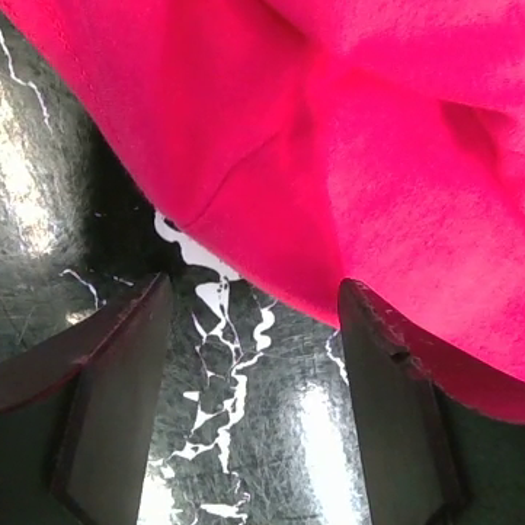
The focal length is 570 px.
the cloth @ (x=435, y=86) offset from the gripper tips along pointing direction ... 1.8 centimeters
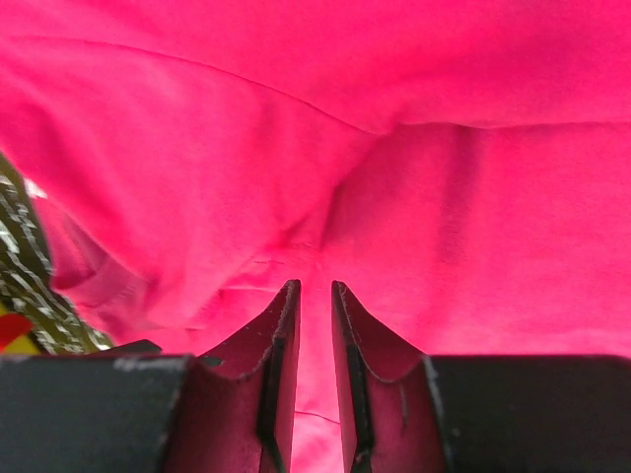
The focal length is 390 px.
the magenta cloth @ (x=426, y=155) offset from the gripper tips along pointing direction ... 2.2 centimeters
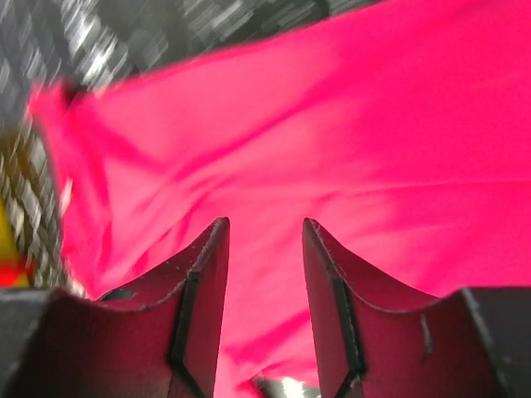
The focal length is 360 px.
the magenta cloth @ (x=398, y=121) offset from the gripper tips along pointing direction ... 9.9 centimeters
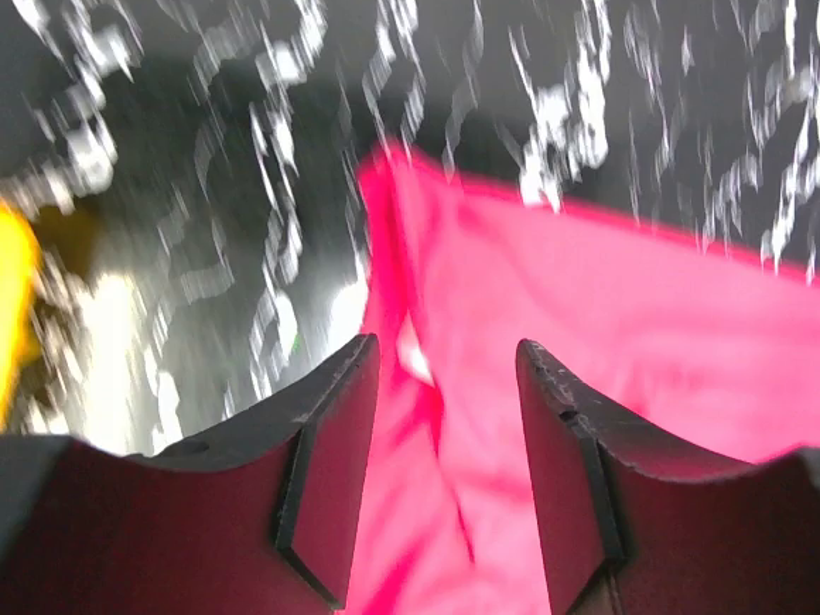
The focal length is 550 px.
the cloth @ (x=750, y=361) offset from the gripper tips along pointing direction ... 15.0 centimeters
